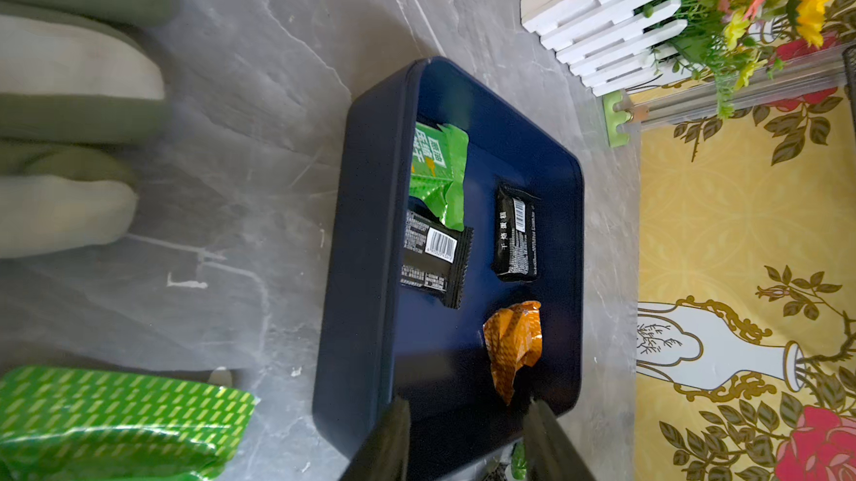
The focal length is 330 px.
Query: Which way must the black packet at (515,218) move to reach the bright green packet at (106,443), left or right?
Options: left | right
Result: left
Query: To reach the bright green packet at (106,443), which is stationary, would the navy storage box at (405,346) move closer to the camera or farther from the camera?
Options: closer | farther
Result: closer
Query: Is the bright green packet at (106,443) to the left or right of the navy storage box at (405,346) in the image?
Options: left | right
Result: left
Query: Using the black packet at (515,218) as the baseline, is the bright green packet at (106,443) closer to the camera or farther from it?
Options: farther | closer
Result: closer
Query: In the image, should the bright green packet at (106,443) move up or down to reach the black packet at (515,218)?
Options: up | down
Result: up
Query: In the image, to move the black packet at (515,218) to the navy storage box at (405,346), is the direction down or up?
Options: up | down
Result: down
